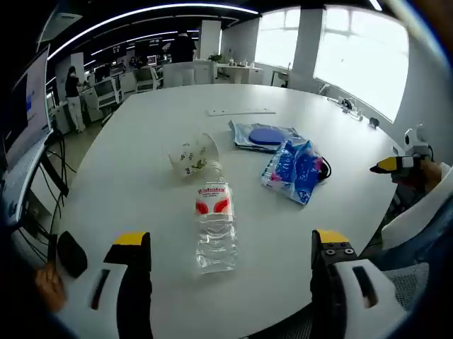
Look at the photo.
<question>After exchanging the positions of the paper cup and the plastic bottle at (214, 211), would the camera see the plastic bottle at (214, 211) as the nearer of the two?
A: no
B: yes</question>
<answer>A</answer>
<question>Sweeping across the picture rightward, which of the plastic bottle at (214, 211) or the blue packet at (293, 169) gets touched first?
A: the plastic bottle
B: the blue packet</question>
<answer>A</answer>
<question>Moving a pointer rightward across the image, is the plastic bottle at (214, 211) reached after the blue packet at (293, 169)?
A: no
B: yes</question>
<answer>A</answer>
